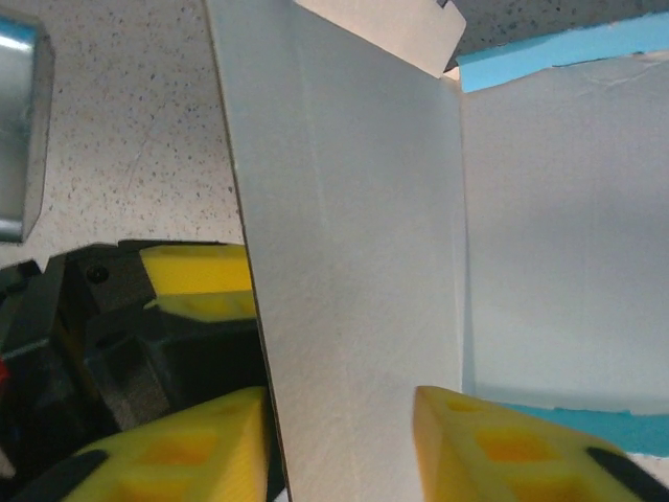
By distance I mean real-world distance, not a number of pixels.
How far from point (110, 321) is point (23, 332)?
0.057 feet

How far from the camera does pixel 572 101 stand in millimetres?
199

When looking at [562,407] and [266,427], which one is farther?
[562,407]

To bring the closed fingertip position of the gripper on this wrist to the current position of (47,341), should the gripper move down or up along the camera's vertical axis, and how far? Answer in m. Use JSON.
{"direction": "up", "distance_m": 0.017}

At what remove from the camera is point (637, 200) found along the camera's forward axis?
0.197 metres

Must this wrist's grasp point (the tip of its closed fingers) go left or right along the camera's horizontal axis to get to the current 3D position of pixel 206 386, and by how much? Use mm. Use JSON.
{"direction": "left", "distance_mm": 29}

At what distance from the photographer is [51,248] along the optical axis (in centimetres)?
36.1

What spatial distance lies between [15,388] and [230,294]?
0.157 ft

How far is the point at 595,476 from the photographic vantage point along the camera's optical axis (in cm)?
5.6

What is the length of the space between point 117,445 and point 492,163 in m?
0.211

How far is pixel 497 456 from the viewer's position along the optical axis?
0.070 m

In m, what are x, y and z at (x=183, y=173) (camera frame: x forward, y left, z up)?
(0.295, 0.110, 0.059)

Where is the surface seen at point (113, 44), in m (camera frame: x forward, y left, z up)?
(0.290, 0.160, 0.151)

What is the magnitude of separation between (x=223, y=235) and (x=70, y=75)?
174 millimetres

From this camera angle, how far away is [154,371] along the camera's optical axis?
0.279ft

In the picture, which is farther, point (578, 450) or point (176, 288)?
point (176, 288)

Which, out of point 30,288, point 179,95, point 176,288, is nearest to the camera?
point 30,288

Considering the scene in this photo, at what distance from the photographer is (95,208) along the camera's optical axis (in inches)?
13.07

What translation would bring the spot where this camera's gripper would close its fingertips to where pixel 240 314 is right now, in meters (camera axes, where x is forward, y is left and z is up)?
(0.004, 0.024, 0.021)

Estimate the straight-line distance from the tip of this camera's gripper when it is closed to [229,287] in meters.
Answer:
0.071

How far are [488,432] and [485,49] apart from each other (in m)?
0.204

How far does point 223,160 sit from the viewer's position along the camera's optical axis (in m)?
0.281

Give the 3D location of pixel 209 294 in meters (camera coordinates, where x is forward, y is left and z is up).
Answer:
(0.106, 0.033, -0.010)

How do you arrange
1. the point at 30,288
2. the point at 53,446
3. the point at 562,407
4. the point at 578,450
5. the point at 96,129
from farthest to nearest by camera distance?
the point at 96,129 → the point at 562,407 → the point at 30,288 → the point at 53,446 → the point at 578,450

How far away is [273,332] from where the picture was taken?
0.262ft

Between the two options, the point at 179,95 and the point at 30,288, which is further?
the point at 179,95

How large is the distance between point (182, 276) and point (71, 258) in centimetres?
3.4
